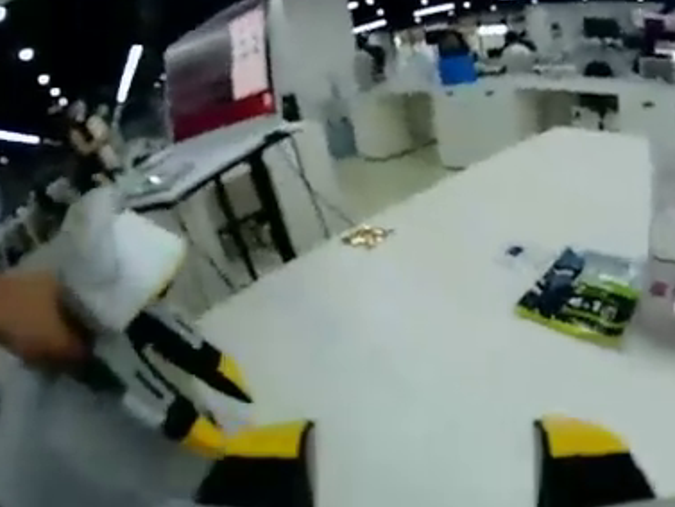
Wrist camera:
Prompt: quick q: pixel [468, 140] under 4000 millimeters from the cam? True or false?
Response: True

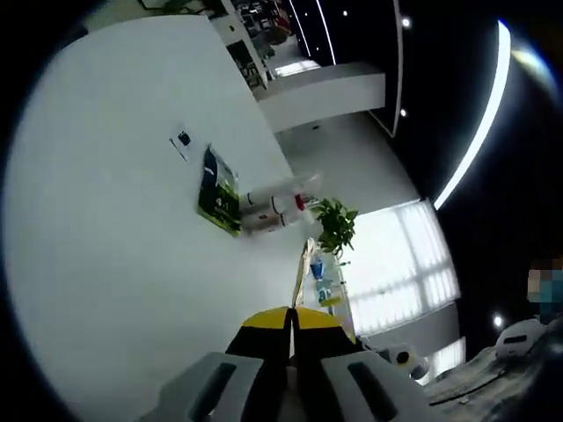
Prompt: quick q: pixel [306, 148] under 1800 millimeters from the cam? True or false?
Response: False

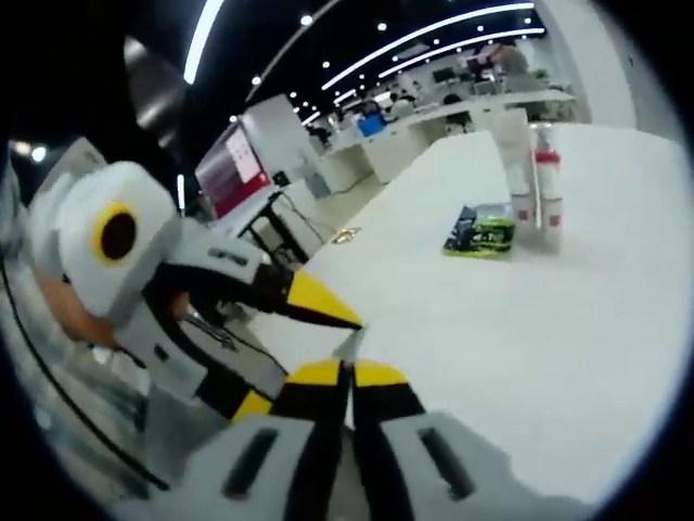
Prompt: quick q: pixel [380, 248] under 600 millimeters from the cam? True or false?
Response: True

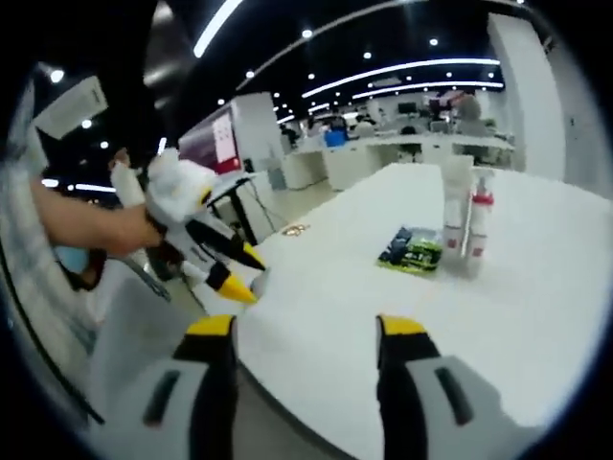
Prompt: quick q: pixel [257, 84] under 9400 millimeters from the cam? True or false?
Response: True

